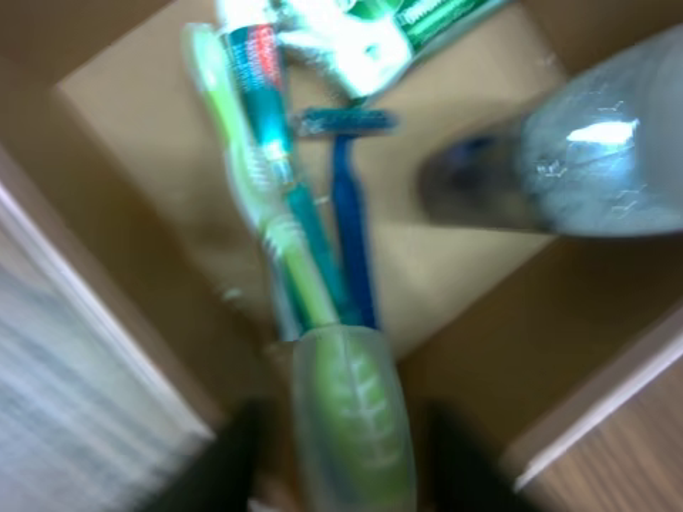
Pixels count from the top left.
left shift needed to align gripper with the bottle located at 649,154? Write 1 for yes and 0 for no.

0

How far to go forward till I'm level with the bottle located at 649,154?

1.4 inches

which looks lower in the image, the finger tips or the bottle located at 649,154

the finger tips

